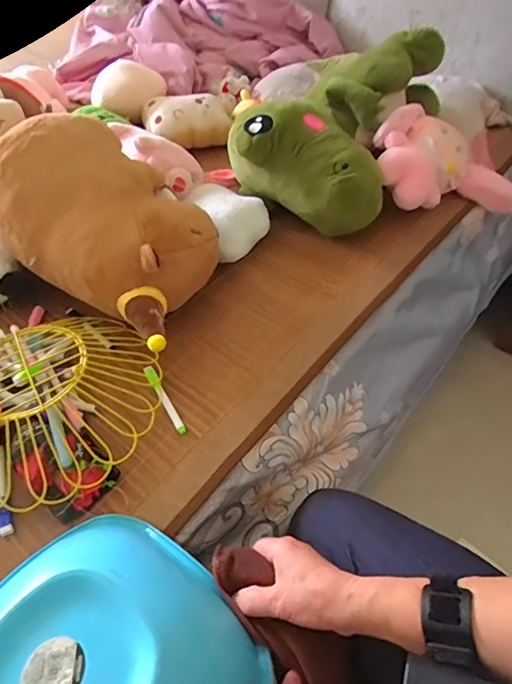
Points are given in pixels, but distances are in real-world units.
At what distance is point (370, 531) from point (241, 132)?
62.3 cm

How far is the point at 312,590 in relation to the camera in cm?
40.3

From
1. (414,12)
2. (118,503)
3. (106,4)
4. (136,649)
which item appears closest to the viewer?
(136,649)

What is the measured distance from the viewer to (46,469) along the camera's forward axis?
0.502 m

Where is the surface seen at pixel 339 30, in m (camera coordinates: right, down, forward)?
(0.212, -0.790, 1.185)

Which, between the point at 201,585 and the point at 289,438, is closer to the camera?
the point at 201,585

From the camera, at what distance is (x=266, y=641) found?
41.6 centimetres

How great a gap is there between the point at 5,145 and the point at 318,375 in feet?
1.711

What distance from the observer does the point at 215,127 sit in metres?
0.986

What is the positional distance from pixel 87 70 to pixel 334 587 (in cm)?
131.1

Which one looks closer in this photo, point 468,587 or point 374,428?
point 468,587

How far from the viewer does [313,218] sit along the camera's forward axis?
0.770 m

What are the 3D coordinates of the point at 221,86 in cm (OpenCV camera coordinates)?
(-8.1, -60.3, 110.2)

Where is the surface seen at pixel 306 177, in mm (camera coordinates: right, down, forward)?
(80, -261, 742)

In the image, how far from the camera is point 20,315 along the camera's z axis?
70.1 cm

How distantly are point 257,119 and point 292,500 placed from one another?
1.937 ft

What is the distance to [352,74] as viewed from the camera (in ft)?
2.728

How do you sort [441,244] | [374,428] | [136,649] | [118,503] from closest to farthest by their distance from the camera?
1. [136,649]
2. [118,503]
3. [374,428]
4. [441,244]

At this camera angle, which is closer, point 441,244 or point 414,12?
point 441,244

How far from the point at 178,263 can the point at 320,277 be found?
0.803ft

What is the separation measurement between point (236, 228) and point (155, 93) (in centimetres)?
50.9

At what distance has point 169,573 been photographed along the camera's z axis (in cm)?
42.5

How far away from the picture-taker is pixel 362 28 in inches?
44.65
